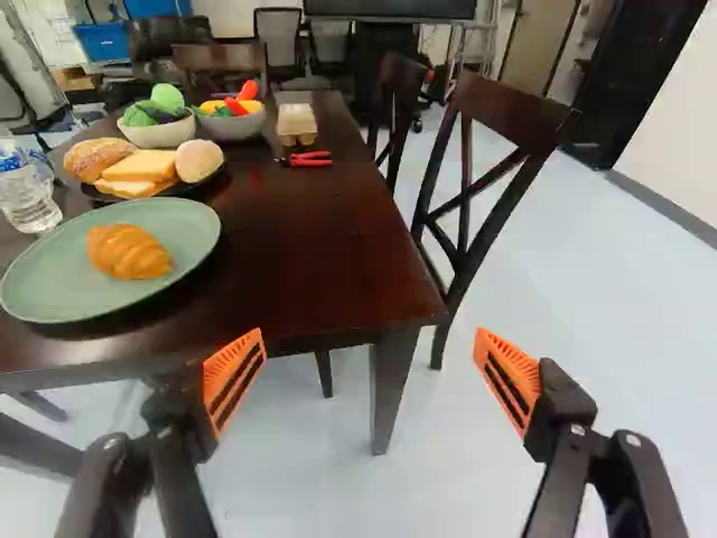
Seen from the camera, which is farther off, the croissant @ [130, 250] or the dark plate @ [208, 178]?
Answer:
The dark plate.
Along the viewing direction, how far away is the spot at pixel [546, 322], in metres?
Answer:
1.173 m.
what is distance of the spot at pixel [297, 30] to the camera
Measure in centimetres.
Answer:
242.6 cm.
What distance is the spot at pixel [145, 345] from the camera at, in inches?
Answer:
10.5 in.
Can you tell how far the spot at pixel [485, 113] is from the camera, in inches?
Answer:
23.2 in.
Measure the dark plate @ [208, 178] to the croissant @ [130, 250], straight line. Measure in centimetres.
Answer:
24.7 cm.
